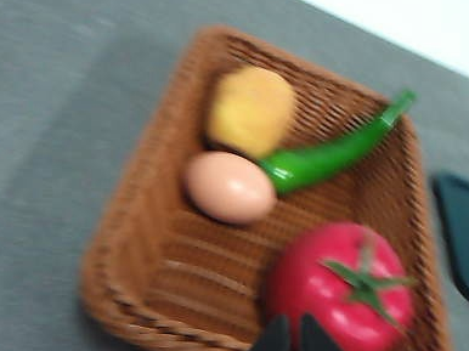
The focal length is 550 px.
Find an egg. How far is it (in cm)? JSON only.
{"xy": [229, 185], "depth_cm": 34.3}
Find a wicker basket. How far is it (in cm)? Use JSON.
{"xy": [140, 260], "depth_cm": 29.8}
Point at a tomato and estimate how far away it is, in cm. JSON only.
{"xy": [342, 293], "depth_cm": 28.4}
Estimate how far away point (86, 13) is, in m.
0.484
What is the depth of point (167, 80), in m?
0.468
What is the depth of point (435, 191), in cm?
53.5
